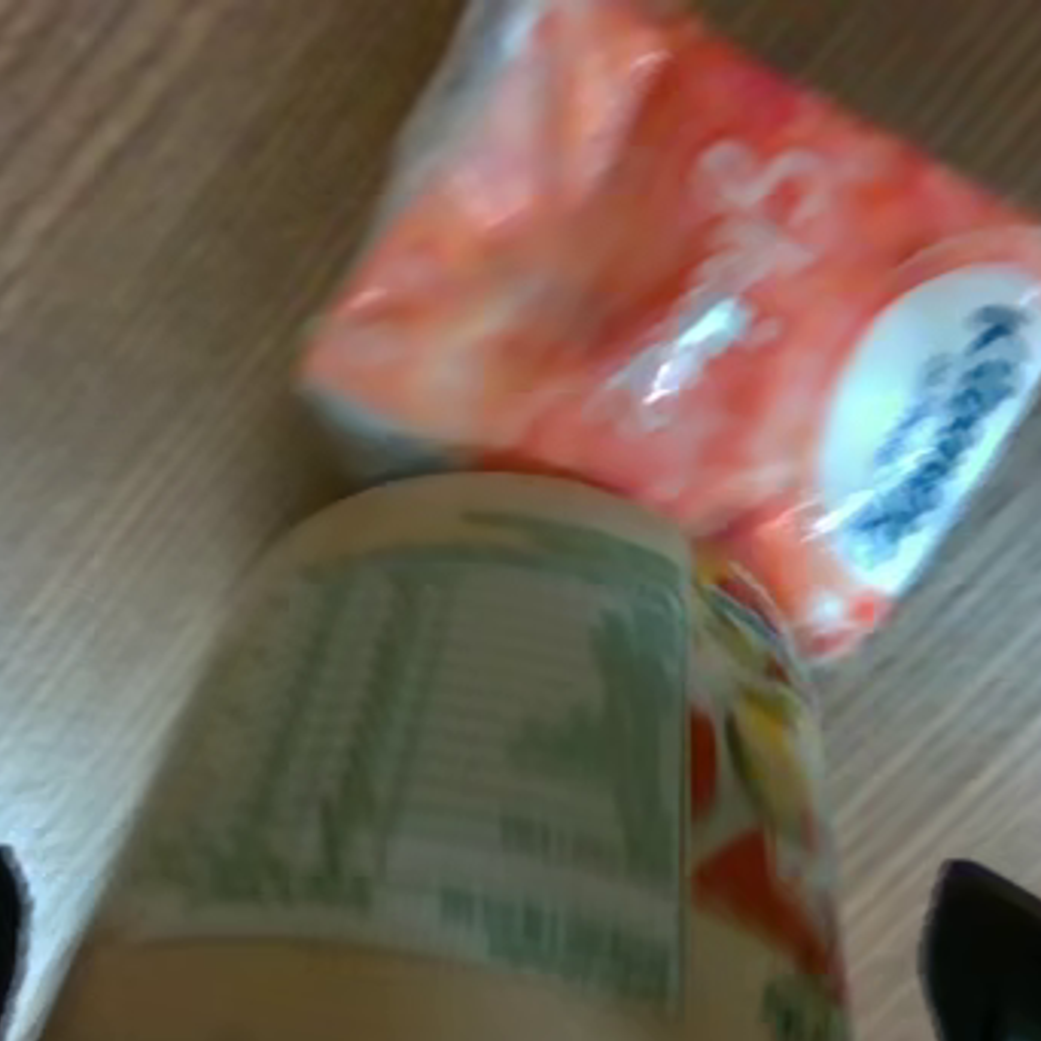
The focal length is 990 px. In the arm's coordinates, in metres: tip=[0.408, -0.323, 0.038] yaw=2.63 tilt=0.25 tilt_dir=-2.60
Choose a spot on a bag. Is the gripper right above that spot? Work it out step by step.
Bag: pixel (698, 305)
Spot straight below the gripper: (434, 716)
Error right in the picture ≈ 0.028 m
Error up in the picture ≈ 0.057 m
Picture right, in the arm's axes = (cos(yaw), sin(yaw)) = (cos(2.63), sin(2.63)) = (-0.872, 0.490)
Picture up, in the arm's axes = (-sin(yaw), cos(yaw)) = (-0.490, -0.872)
Move = error right × picture right + error up × picture up = 0.028 × (-0.872, 0.490) + 0.057 × (-0.490, -0.872) = (-0.052, -0.036) m
Target = tip + move = (0.408, -0.323) + (-0.052, -0.036) = (0.356, -0.359) m
Distance to move = √((-0.052)² + (-0.036)²) = 0.063 m
Lined up (within 0.02 m)? 0.063 ≥ 0.02, so no
